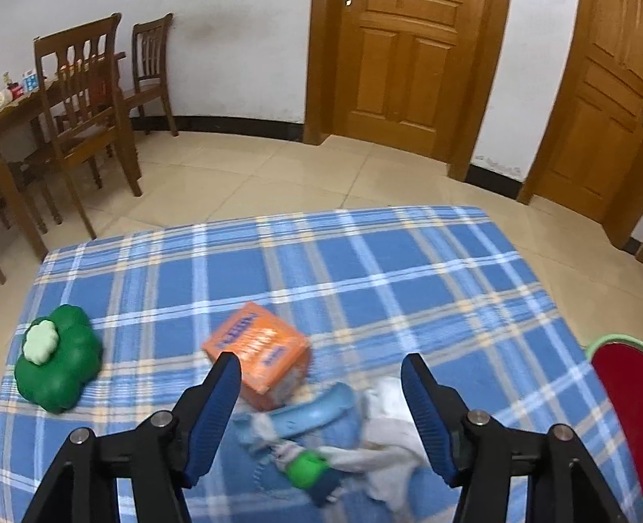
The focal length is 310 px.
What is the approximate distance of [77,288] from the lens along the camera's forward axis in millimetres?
234

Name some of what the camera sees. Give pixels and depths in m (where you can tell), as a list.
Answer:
- blue strip [316, 409]: 0.171 m
- crumpled white cloth [388, 427]: 0.143 m
- orange box [258, 353]: 0.161 m
- green toy [57, 357]
- counter [378, 267]: 0.276 m

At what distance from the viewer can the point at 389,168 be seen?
63.88 inches

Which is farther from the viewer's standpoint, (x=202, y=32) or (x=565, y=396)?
(x=202, y=32)

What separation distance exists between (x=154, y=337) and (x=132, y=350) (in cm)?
2.2

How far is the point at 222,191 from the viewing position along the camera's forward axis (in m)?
1.380

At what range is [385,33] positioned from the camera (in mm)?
1361

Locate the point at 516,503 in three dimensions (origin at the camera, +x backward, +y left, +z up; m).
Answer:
(-0.125, -0.132, -0.161)

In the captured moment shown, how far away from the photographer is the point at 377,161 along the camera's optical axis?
1.665 meters

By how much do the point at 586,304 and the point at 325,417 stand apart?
146.3 cm

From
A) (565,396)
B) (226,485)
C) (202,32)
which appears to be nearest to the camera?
(226,485)

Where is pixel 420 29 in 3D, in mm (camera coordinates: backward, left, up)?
(-1279, -538, 1299)

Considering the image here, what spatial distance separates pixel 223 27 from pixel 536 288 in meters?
1.995

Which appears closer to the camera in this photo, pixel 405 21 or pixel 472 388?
pixel 472 388

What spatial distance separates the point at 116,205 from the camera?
4.266ft

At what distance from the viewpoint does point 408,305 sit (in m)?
0.247

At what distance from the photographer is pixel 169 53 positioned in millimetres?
1541

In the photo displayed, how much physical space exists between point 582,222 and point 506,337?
2.100 meters
